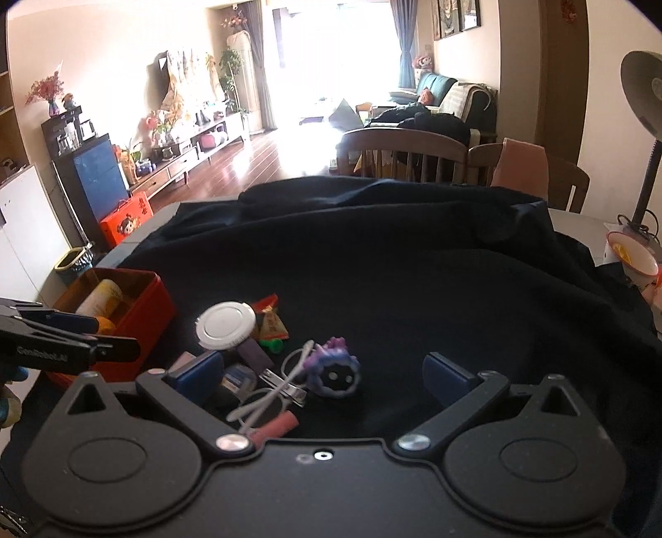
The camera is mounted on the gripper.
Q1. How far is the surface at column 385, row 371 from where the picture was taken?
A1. 0.29 metres.

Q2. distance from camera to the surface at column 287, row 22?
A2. 3.41 metres.

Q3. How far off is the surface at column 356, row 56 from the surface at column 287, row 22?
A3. 1.21 metres.

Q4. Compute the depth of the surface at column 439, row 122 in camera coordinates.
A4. 1.57 metres.

